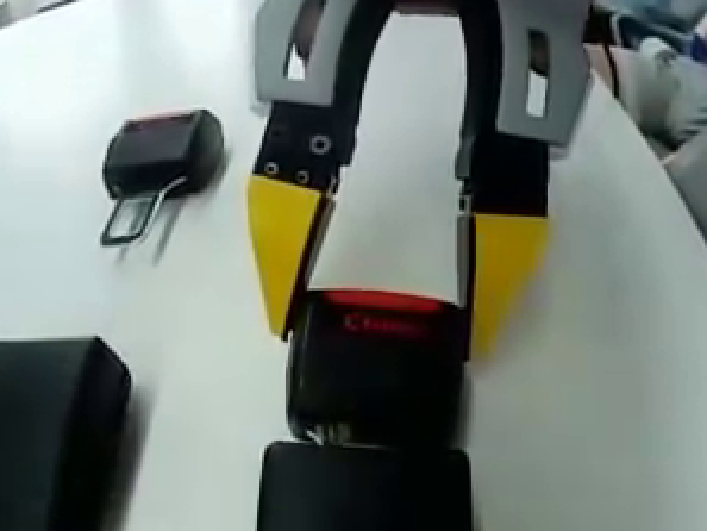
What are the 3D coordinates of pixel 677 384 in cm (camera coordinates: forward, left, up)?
(16.3, -12.6, -3.7)

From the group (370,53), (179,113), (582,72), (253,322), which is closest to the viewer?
(582,72)

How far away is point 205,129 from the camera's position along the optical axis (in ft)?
0.733

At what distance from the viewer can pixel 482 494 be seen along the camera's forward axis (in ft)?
0.437

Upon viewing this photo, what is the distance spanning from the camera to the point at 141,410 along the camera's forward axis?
15.0cm

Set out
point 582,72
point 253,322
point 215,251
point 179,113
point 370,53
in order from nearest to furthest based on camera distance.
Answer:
1. point 582,72
2. point 370,53
3. point 253,322
4. point 215,251
5. point 179,113

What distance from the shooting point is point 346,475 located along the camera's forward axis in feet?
0.348

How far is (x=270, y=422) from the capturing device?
148mm

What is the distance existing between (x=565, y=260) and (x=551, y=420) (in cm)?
7.8

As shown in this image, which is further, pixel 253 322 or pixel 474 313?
pixel 253 322

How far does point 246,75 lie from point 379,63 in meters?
0.088

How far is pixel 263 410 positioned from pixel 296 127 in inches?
3.42

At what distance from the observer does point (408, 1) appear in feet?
0.486

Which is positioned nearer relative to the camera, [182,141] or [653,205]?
[182,141]

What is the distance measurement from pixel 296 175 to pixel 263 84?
0.030 metres

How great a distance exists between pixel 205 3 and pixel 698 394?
1.727 feet

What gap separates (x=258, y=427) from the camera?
0.481ft

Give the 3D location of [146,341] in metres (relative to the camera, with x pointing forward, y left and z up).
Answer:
(0.169, 0.074, -0.024)

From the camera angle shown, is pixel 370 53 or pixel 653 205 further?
pixel 653 205

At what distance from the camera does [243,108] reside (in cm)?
28.3

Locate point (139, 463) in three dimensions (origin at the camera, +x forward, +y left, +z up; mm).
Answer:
(137, 67, -58)

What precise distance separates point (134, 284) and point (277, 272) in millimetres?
75

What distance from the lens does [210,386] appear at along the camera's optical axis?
0.514 feet
